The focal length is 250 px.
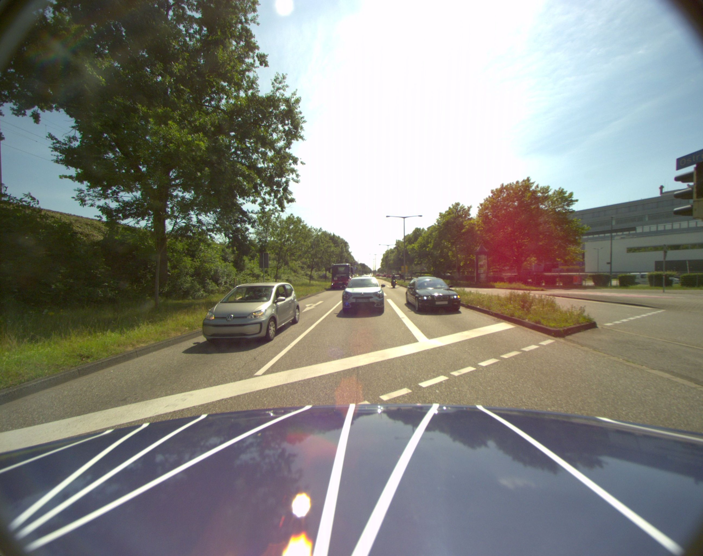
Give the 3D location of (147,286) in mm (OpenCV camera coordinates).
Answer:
(-12546, 341, 15066)

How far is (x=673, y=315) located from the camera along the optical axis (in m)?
9.76

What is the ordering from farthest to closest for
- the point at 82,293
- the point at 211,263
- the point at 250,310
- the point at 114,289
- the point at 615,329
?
the point at 211,263
the point at 114,289
the point at 82,293
the point at 615,329
the point at 250,310

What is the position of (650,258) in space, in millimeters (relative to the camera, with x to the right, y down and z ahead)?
(79319, -5933, 65709)

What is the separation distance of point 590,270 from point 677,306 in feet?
285

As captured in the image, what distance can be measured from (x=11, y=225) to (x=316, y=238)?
2779 centimetres

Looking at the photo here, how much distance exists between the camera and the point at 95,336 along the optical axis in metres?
6.20

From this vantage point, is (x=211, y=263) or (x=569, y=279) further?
(x=569, y=279)

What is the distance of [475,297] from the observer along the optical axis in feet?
38.8

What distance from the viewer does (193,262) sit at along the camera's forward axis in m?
21.7

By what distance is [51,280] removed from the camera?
8359 millimetres

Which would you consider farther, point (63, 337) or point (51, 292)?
point (51, 292)

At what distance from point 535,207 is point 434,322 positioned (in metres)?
36.6

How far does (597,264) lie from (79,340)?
10607 cm

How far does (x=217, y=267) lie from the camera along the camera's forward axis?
1953 cm

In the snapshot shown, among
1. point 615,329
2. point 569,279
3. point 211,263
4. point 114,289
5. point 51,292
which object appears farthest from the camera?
point 569,279

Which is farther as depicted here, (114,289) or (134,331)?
(114,289)

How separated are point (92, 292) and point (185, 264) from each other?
30.8ft

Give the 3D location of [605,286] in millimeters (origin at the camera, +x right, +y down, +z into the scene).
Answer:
(26268, 568, 25688)

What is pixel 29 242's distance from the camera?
960 centimetres

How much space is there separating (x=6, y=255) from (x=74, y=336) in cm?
683

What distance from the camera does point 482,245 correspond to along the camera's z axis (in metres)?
31.6

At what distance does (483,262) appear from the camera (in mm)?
31075
